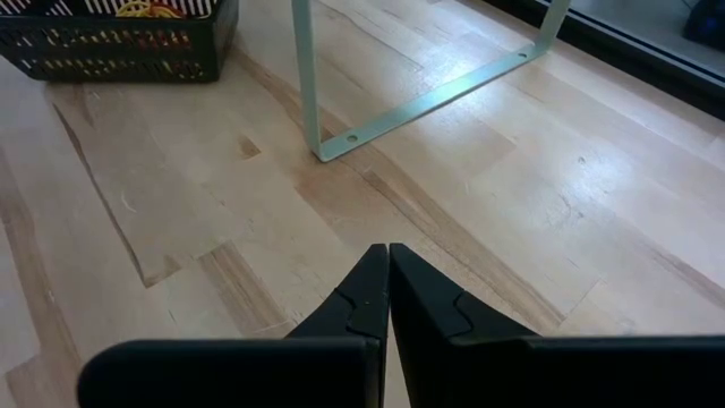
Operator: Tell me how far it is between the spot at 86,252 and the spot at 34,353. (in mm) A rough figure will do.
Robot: 47
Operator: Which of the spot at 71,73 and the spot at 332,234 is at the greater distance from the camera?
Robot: spot at 71,73
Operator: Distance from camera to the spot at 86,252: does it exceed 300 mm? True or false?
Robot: false
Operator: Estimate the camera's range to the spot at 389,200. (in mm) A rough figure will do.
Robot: 207
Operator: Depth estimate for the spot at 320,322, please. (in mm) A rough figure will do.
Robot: 62
